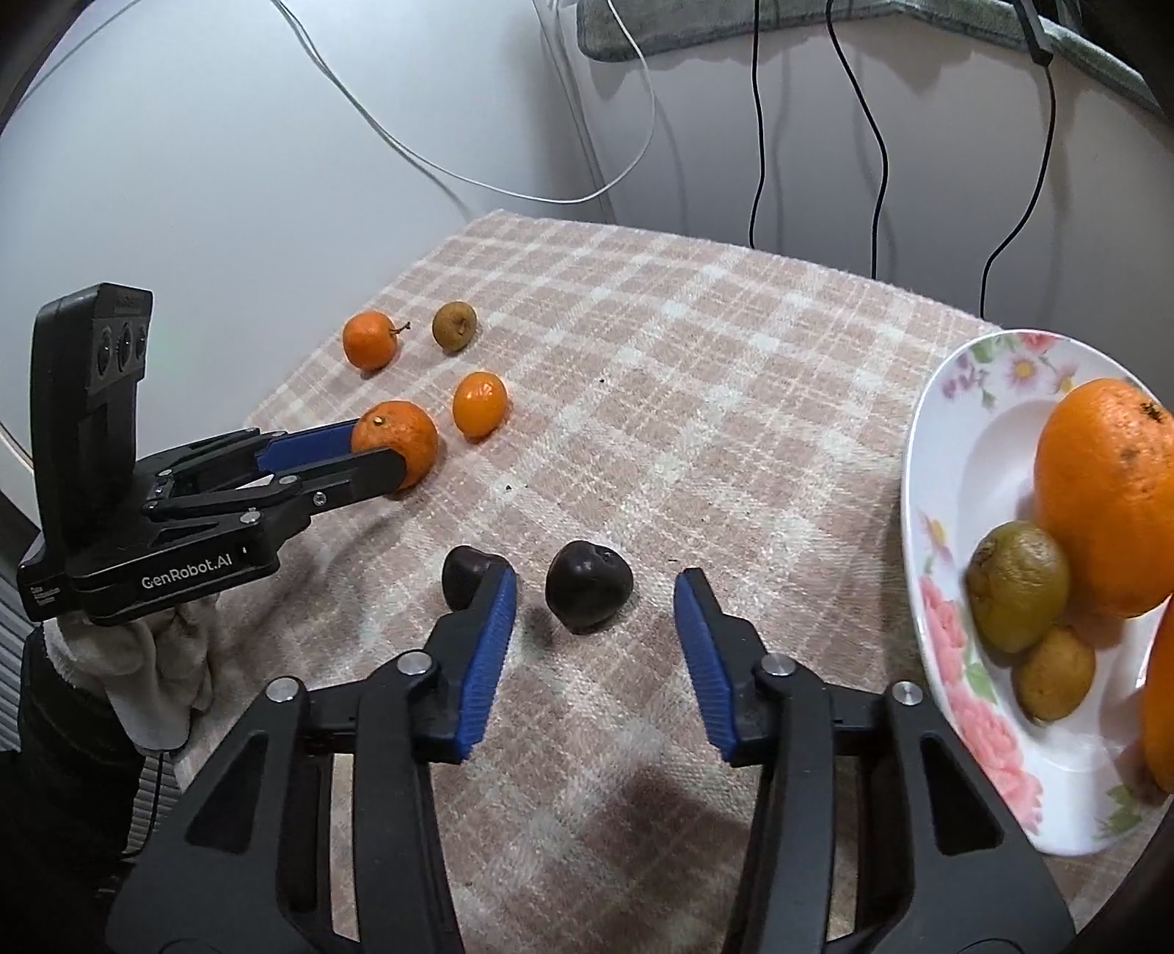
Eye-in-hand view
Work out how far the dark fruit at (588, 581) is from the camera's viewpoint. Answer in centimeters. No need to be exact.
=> 12
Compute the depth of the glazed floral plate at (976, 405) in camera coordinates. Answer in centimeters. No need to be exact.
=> 11
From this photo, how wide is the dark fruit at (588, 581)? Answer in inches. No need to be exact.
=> 1
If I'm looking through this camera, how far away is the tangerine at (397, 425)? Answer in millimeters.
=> 173
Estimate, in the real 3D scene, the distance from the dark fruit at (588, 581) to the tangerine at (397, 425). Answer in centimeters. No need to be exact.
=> 11
